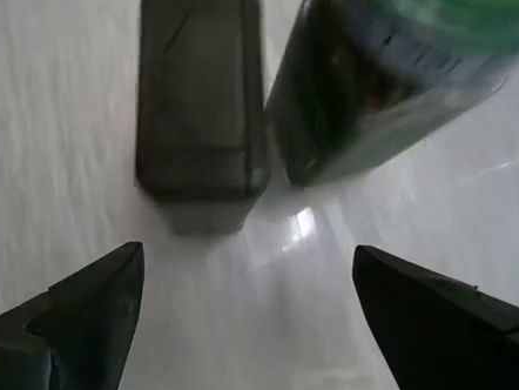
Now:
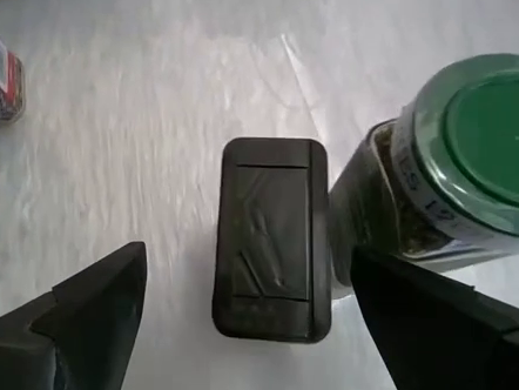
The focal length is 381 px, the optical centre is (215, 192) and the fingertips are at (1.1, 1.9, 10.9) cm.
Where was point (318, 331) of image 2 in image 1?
[255, 187]
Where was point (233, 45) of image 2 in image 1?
out of view
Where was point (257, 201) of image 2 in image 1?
[180, 55]
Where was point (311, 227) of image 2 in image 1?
[246, 77]
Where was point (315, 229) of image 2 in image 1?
[250, 78]
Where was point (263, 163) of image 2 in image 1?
[187, 16]
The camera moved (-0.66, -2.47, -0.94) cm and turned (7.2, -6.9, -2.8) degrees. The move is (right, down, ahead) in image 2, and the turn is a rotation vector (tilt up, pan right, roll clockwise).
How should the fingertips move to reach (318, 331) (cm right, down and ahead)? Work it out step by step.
Match in image 1: (255, 187)
Lens distortion: small
With the camera's turn undone = (255, 187) rotated by (-7.2, 6.9, 2.8) degrees = (302, 239)
Shift in y = 239 − 331 = -92 px
Pixels from centre = 239 − 192 = 47 px
Depth = (focal length × move down − pixels from centre × move ahead) ÷ shift = (381 × (-2.47) − 47 × (-0.94)) ÷ (-92) = (-941.07 − (-44.18)) ÷ (-92) = -896.89 ÷ (-92) = 9.7 cm
Right of the camera = (x − centre x) × depth ÷ focal length = (318 − 215) × 9.7 ÷ 381 = 2.6 cm
Down from the camera = (y − centre y) × depth ÷ focal length = (331 − 192) × 9.7 ÷ 381 = 3.5 cm
From the fingertips = (right, down, depth) − fingertips = (2.6, 3.5, 9.7) − (1.1, 1.9, 10.9) = (1.5, 1.6, -1.2) cm
Between the fingers? maybe
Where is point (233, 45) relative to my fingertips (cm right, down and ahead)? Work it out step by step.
Match in image 1: out of view, so can't triangulate
Depth by eye ≈ 22.4 cm
Right of the camera = (x − centre x) × depth ÷ focal length = (233 − 215) × 22.4 ÷ 381 = 1.1 cm
Down from the camera = (y − centre y) × depth ÷ focal length = (45 − 192) × 22.4 ÷ 381 = -8.6 cm
From the fingertips = (right, down, depth) − fingertips = (1.1, -8.6, 22.4) − (1.1, 1.9, 10.9) = (0.0, -10.5, 11.5) cm
Between the fingers? no
